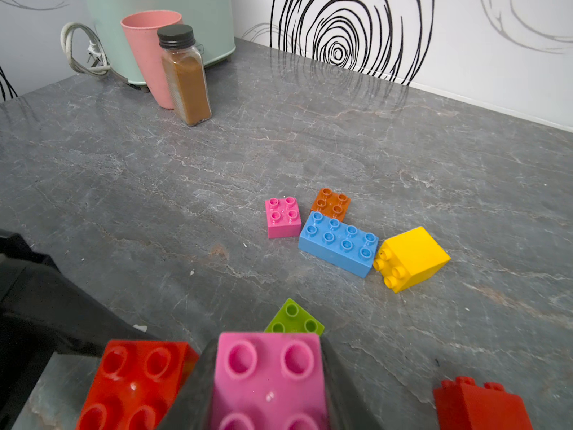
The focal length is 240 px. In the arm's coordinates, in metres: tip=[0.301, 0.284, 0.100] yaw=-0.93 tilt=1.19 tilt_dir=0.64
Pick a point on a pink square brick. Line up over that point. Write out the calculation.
Pink square brick: at (268, 374)
Where the gripper would land: (268, 350)
Gap right in the picture: about 0.000 m
Gap up in the picture: about -0.011 m
Picture right, in the arm's axes = (cos(yaw), sin(yaw)) = (cos(-0.93), sin(-0.93)) = (0.598, -0.802)
Picture up, in the arm's axes = (-sin(yaw), cos(yaw)) = (0.802, 0.598)
Move = gap right * picture right + gap up * picture up = 0.000 * (0.598, -0.802) + (-0.011) * (0.802, 0.598) = (-0.009, -0.007) m
New position = tip + move = (0.301, 0.284) + (-0.009, -0.007) = (0.292, 0.277) m
Distance to move = sqrt((-0.009)^2 + (-0.007)^2) = 0.011 m
Lined up already (within 0.02 m)? 0.011 < 0.02, so yes
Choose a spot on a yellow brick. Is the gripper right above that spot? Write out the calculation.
Yellow brick: at (409, 257)
Where the gripper would land: (268, 350)
Gap right in the picture: about 0.109 m
Gap up in the picture: about 0.076 m
Picture right, in the arm's axes = (cos(yaw), sin(yaw)) = (cos(-0.93), sin(-0.93)) = (0.598, -0.802)
Picture up, in the arm's axes = (-sin(yaw), cos(yaw)) = (0.802, 0.598)
Move = gap right * picture right + gap up * picture up = 0.109 * (0.598, -0.802) + 0.076 * (0.802, 0.598) = (0.126, -0.042) m
New position = tip + move = (0.301, 0.284) + (0.126, -0.042) = (0.427, 0.242) m
Distance to move = sqrt(0.126^2 + (-0.042)^2) = 0.133 m
Lined up (within 0.02 m)? 0.133 >= 0.02, so no
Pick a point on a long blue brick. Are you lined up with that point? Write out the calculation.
Long blue brick: at (347, 247)
Where the gripper would land: (268, 350)
Gap right in the picture: about 0.067 m
Gap up in the picture: about 0.093 m
Picture right, in the arm's axes = (cos(yaw), sin(yaw)) = (cos(-0.93), sin(-0.93)) = (0.598, -0.802)
Picture up, in the arm's axes = (-sin(yaw), cos(yaw)) = (0.802, 0.598)
Move = gap right * picture right + gap up * picture up = 0.067 * (0.598, -0.802) + 0.093 * (0.802, 0.598) = (0.115, 0.002) m
New position = tip + move = (0.301, 0.284) + (0.115, 0.002) = (0.416, 0.286) m
Distance to move = sqrt(0.115^2 + 0.002^2) = 0.115 m
Lined up (within 0.02 m)? 0.115 >= 0.02, so no
